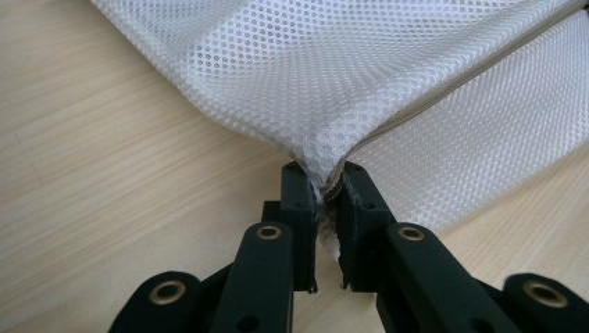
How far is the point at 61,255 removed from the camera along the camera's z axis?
13.4cm

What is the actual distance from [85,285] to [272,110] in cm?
10.9

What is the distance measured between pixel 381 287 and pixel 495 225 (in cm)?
11.6

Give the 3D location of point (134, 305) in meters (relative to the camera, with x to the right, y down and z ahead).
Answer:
(-0.029, 0.025, 0.053)

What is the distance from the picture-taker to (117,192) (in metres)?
0.153

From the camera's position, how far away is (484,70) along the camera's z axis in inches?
6.86

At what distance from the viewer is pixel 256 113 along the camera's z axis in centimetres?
11.5

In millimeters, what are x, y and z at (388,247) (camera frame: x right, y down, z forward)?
(22, 19, 70)

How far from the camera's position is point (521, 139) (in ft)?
0.563

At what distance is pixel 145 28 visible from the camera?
0.174m

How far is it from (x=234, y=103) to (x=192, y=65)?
0.049m

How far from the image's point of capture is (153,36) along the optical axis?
0.561 feet

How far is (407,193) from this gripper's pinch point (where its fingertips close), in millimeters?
50

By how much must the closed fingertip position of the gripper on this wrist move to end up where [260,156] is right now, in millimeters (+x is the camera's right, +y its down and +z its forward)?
(-29, -14, 57)

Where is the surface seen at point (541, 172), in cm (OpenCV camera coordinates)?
(14.7, 0.4, 17.8)

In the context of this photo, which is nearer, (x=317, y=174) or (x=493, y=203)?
(x=317, y=174)

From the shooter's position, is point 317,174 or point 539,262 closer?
point 317,174

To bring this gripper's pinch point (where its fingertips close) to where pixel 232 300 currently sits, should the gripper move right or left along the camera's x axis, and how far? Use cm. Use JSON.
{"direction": "left", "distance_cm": 2.0}

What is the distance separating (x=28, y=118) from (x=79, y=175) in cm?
5.7

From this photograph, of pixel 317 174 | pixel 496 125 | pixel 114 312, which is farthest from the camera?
pixel 496 125

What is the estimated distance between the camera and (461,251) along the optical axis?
0.484 feet

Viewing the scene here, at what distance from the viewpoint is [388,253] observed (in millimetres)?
70

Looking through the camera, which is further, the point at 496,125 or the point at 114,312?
the point at 496,125

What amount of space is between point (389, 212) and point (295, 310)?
7.6 cm

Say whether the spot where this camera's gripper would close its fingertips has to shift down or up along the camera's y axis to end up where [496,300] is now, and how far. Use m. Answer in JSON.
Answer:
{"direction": "down", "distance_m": 0.019}

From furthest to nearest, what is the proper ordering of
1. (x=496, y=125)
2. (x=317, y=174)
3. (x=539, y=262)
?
1. (x=496, y=125)
2. (x=539, y=262)
3. (x=317, y=174)

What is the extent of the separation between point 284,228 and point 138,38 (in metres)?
0.157
